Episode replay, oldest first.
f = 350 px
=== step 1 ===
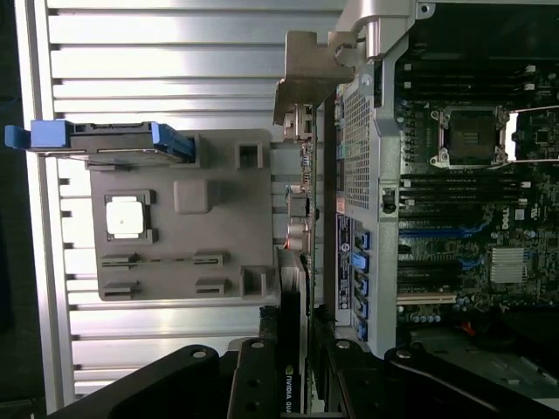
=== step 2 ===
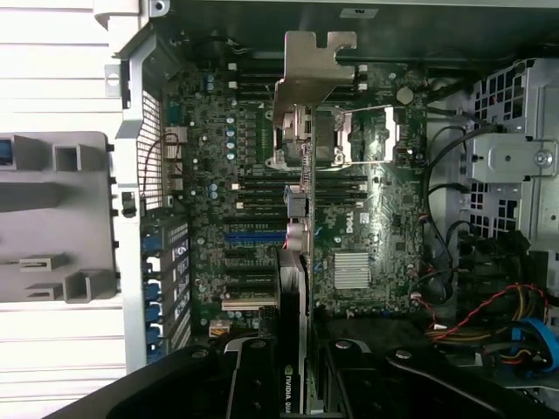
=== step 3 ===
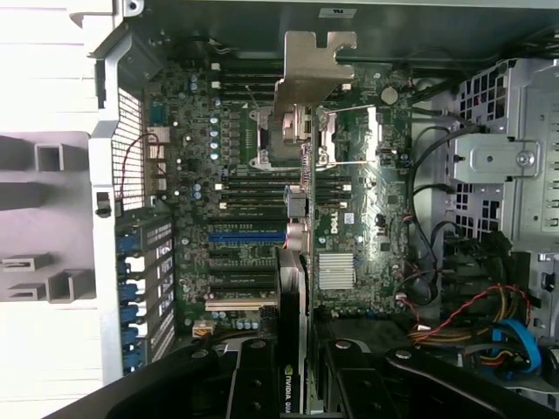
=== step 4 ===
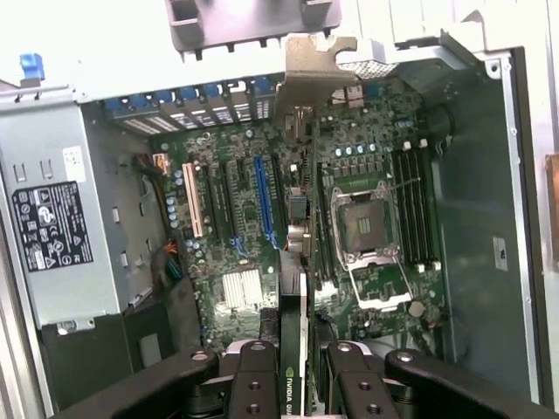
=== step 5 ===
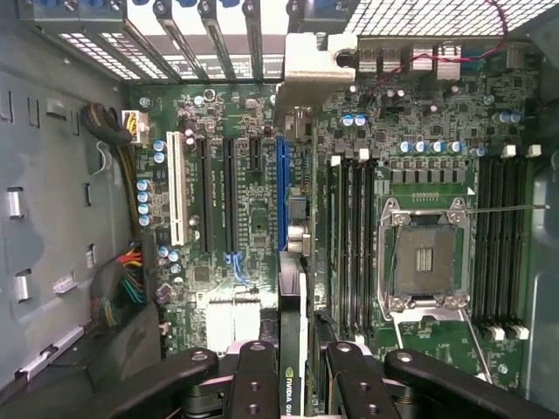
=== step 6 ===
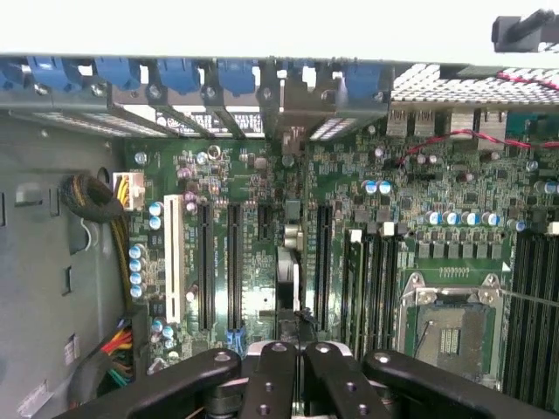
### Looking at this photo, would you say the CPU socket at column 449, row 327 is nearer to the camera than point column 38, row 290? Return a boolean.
False

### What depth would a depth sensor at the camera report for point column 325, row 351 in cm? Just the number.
10.7

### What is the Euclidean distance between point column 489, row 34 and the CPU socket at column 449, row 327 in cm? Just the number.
21.9

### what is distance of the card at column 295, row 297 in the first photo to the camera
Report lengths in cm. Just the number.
14.1

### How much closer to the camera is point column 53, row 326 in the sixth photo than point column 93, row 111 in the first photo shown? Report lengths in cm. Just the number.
24.6

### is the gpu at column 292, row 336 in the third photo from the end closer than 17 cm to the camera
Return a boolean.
True

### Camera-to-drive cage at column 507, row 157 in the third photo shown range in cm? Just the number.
33.6

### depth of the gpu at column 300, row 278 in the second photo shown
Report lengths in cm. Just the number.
13.8

